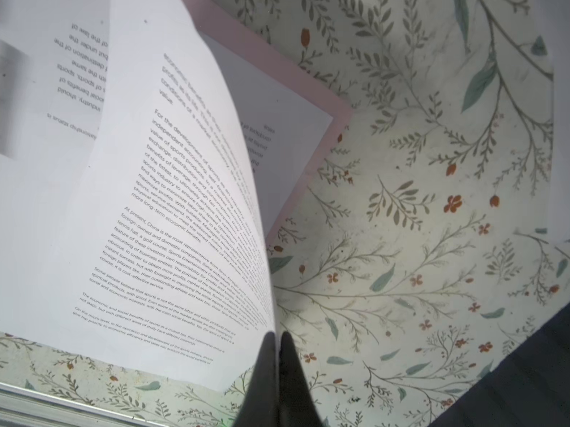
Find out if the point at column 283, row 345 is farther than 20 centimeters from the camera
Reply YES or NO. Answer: NO
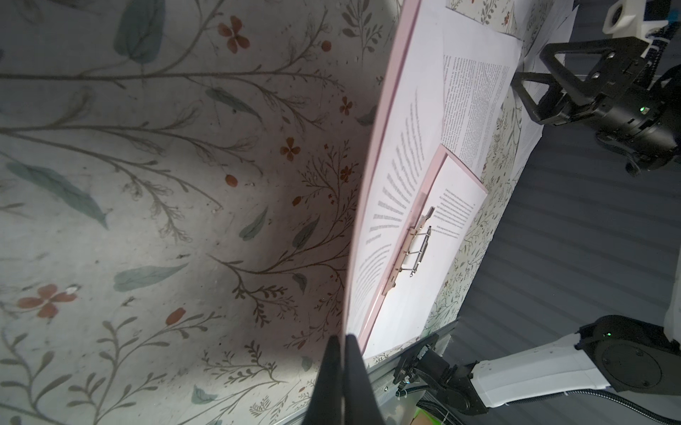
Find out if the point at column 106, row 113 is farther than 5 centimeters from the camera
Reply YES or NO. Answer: YES
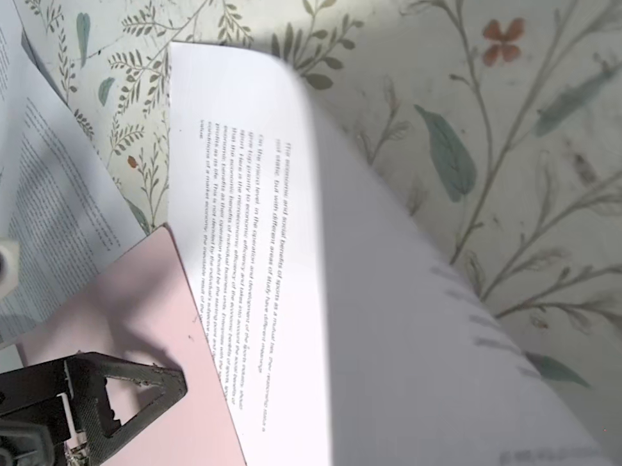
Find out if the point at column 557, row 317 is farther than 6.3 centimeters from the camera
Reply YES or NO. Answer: YES
